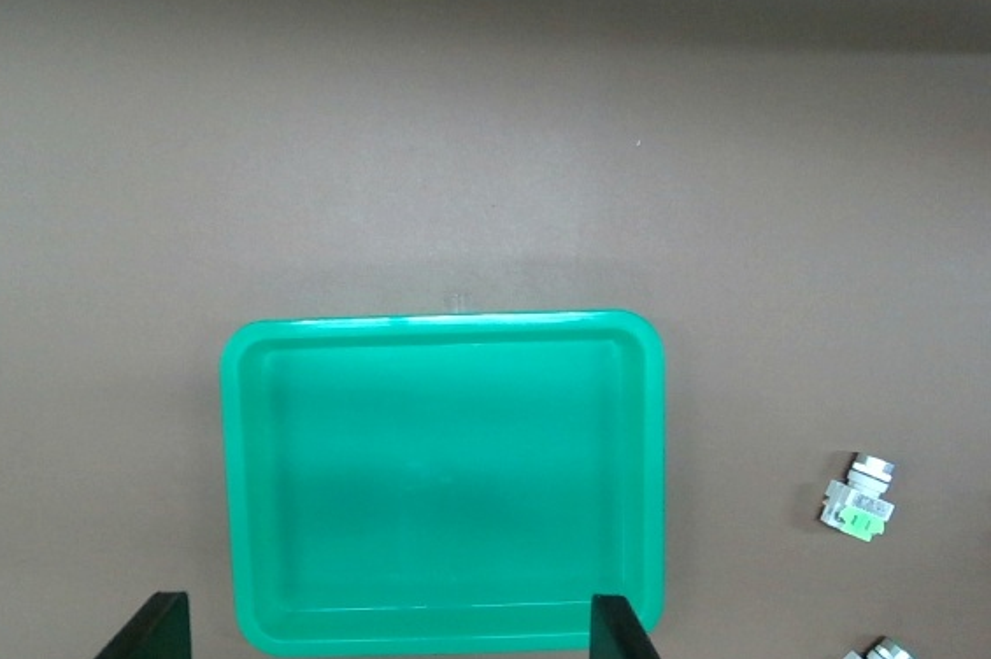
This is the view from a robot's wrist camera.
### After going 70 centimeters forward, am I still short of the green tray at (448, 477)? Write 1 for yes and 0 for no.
0

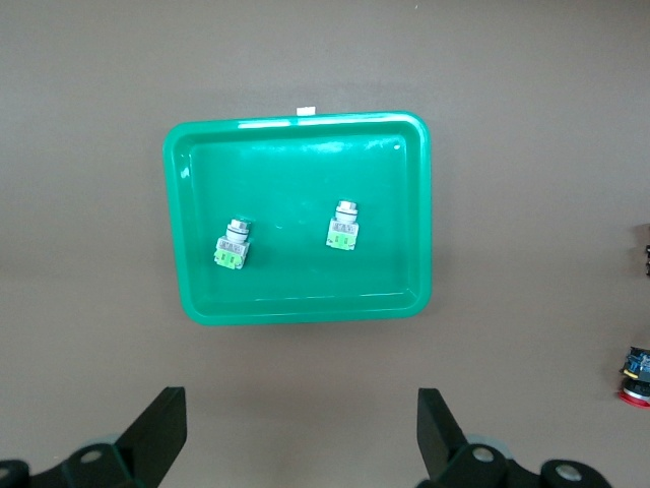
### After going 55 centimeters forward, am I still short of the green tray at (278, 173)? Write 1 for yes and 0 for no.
0

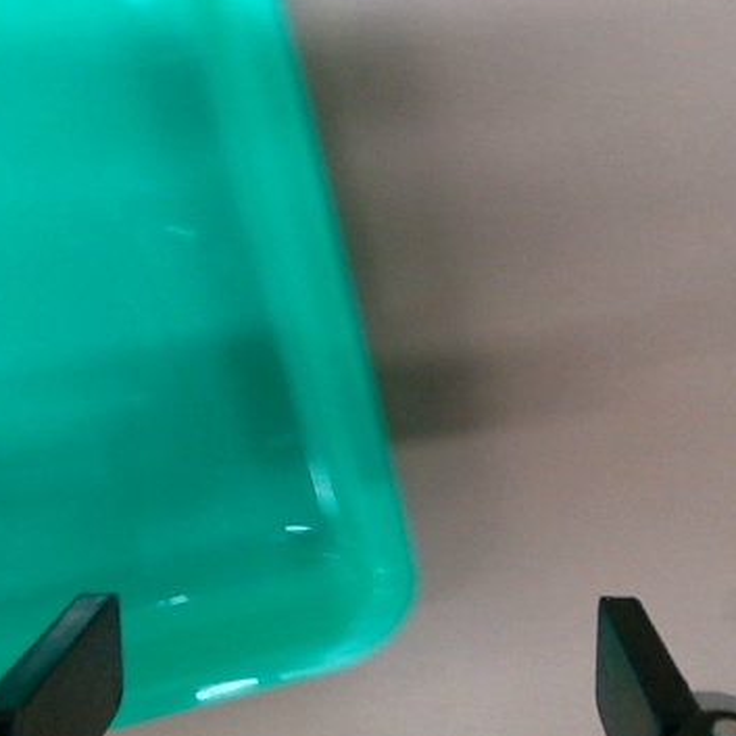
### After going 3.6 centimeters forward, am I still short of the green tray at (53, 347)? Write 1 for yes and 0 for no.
1

